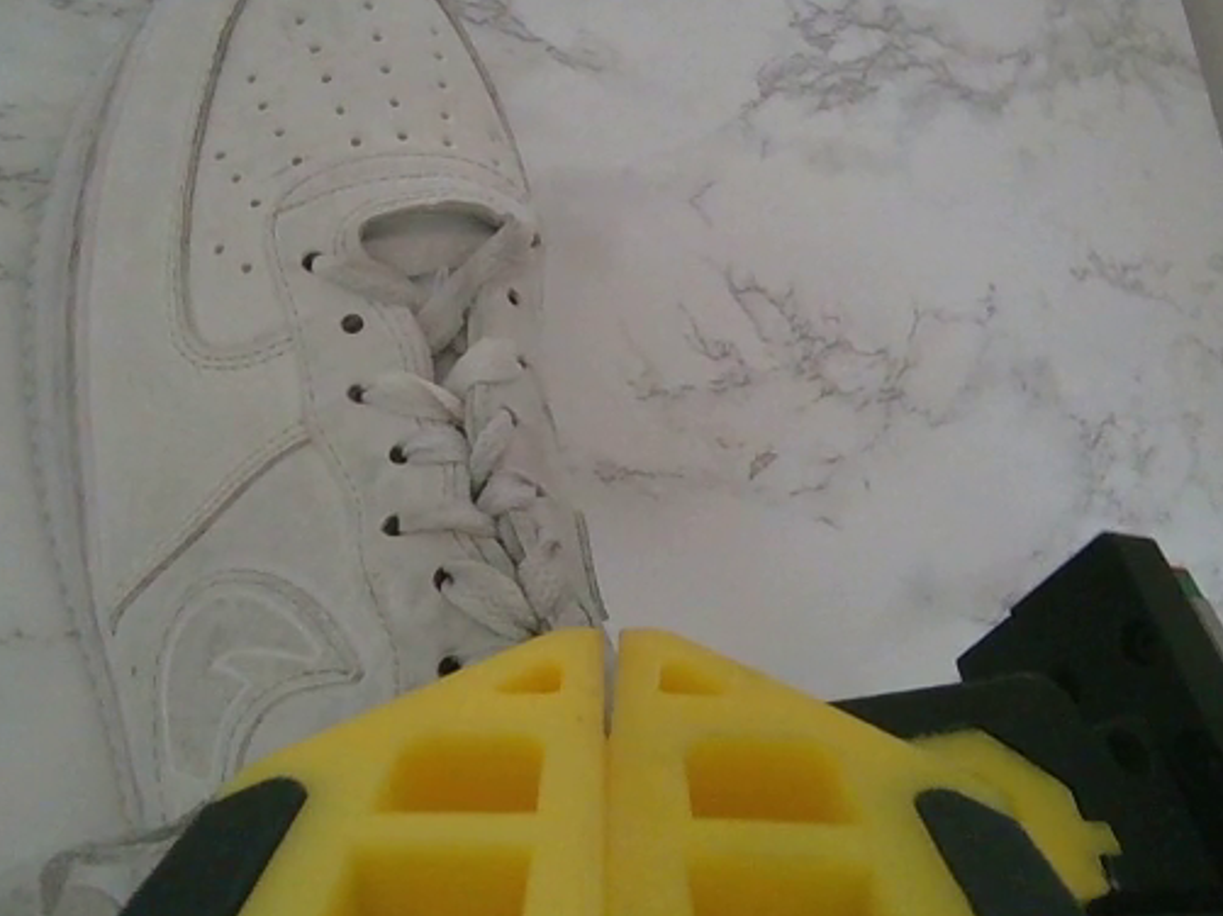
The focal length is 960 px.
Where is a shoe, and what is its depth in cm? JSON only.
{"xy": [308, 515], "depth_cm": 15.7}
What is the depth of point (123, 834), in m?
0.188
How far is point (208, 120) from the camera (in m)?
0.181
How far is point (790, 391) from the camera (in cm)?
31.8
